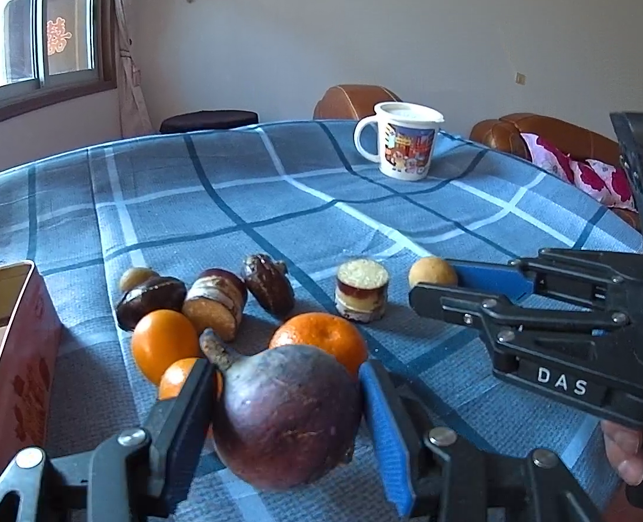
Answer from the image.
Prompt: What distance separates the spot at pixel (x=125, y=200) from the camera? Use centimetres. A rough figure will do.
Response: 35 cm or so.

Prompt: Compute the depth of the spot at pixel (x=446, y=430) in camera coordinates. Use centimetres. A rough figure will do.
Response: Close to 8 cm.

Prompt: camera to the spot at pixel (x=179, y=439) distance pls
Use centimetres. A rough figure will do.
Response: Approximately 7 cm.

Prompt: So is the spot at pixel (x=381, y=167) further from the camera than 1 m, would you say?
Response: nope

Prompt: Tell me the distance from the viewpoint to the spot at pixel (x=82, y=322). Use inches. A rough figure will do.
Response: About 8 in from the camera.

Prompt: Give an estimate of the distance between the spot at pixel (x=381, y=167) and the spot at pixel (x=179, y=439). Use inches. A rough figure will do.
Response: It's about 19 in.

